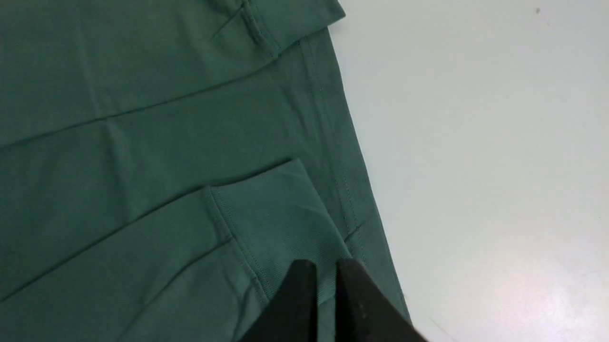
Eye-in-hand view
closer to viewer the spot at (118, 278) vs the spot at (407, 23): the spot at (118, 278)
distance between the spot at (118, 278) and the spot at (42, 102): 11.8 centimeters
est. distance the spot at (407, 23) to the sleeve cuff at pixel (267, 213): 16.3 centimeters
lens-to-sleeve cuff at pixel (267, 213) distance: 26.6 centimeters
